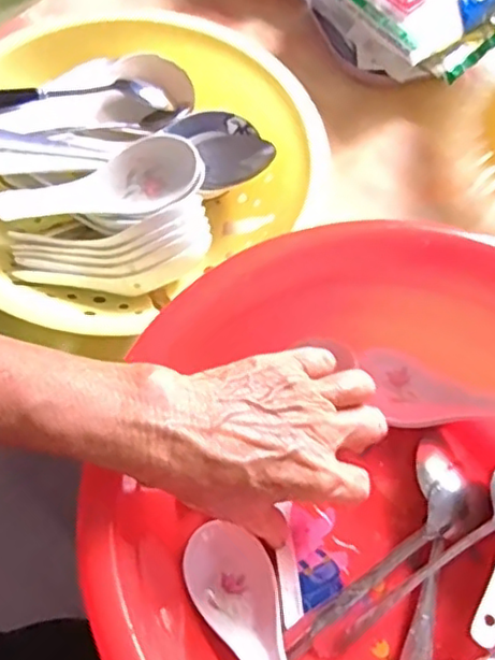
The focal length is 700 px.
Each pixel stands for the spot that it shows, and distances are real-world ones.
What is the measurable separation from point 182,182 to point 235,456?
0.204 metres

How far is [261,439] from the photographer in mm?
310

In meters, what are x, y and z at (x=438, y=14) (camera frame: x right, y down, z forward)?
(0.139, -0.230, 0.529)

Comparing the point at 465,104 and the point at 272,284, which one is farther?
the point at 465,104

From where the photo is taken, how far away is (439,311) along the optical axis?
0.410 metres

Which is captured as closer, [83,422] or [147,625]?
[83,422]

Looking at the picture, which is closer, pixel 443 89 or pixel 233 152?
pixel 233 152

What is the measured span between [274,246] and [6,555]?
24.50 inches

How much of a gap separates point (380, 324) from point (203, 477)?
16.7 cm

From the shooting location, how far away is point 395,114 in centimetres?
55.4

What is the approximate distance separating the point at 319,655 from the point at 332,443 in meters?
0.125

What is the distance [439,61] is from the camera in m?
0.550

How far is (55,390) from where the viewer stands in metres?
0.281

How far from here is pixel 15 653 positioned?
0.469 metres

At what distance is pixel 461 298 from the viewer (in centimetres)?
40.4

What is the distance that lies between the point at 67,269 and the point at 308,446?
0.207 meters

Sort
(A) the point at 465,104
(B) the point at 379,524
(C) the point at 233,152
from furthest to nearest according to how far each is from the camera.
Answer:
(A) the point at 465,104 → (C) the point at 233,152 → (B) the point at 379,524

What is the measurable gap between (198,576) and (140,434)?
0.131 meters

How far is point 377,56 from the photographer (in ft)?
1.771

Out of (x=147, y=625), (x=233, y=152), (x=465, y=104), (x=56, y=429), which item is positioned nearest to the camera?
(x=56, y=429)

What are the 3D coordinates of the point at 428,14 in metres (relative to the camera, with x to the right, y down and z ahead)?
(0.131, -0.229, 0.525)

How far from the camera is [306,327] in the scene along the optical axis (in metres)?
0.407

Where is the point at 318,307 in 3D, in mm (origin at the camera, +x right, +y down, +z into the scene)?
(40, -12, 404)
